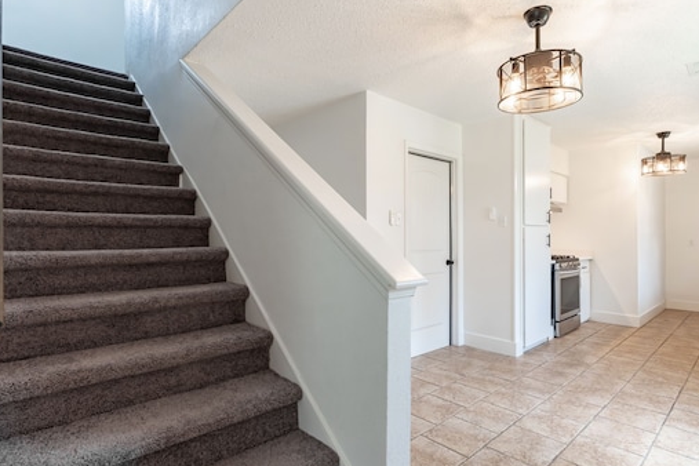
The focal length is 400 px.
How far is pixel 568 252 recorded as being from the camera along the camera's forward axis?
555 cm

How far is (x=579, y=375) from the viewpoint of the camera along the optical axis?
3.24m

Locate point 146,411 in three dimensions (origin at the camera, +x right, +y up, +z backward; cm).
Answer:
(-72, -64, -148)

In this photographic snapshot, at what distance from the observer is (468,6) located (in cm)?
205

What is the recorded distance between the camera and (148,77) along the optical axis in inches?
137

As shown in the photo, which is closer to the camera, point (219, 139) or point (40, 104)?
point (219, 139)

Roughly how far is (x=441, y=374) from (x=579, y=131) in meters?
3.16

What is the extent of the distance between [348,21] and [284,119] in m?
1.99

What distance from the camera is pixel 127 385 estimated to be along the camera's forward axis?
1.53m

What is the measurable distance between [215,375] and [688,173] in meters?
7.39

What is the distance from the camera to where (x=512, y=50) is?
8.24 feet

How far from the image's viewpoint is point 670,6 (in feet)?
6.44

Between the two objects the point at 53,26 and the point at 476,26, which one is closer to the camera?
the point at 476,26

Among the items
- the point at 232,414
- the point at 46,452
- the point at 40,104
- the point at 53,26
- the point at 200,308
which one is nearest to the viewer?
the point at 46,452

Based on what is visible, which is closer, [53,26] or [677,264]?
[53,26]

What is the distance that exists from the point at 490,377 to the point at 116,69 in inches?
216

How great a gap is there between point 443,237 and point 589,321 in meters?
2.78

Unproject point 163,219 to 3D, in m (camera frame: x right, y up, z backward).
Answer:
(-1.01, 0.07, -2.28)

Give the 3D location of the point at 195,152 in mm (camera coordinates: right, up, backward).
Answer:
(-968, 507, -2646)

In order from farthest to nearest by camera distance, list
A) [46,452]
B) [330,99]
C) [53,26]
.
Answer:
[53,26], [330,99], [46,452]

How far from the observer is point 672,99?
3273mm

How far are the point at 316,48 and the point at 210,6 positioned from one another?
25.3 inches

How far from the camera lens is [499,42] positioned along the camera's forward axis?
2.40m
